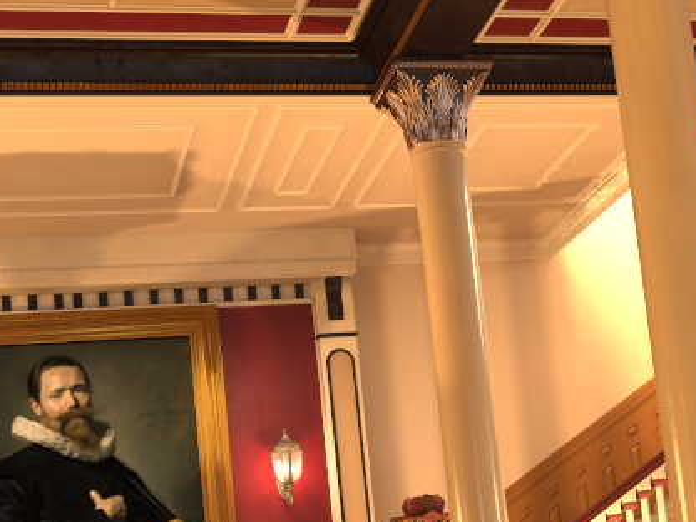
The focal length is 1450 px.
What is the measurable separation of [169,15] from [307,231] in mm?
4851

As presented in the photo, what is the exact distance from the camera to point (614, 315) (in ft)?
49.3

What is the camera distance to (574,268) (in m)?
15.1

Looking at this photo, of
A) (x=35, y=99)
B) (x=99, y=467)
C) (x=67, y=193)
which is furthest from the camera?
(x=99, y=467)

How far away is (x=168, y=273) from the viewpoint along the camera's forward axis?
1353cm

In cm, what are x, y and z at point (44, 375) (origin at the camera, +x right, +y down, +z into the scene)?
(-271, 105, 1338)

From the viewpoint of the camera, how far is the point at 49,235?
43.9 feet

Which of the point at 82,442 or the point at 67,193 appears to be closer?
the point at 67,193

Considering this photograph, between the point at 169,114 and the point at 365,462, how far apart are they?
422 cm

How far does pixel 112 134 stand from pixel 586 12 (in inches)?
146

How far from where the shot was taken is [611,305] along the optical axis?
15042 mm

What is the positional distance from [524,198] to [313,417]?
112 inches

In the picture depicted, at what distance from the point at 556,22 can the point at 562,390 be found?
5.67 meters

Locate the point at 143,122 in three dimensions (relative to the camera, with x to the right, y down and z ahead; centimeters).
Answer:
(-151, -99, 1113)

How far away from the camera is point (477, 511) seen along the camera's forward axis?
8746 millimetres

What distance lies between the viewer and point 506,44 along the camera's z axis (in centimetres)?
1004

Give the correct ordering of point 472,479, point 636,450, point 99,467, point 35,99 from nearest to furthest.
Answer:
point 472,479
point 35,99
point 99,467
point 636,450

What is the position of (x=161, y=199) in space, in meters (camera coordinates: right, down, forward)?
(-1.58, -0.49, 12.78)

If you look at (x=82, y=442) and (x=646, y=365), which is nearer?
(x=82, y=442)

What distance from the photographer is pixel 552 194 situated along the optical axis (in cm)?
1368

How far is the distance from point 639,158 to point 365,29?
3.78 meters

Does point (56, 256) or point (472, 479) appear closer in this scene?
point (472, 479)

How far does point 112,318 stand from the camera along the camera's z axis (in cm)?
1362
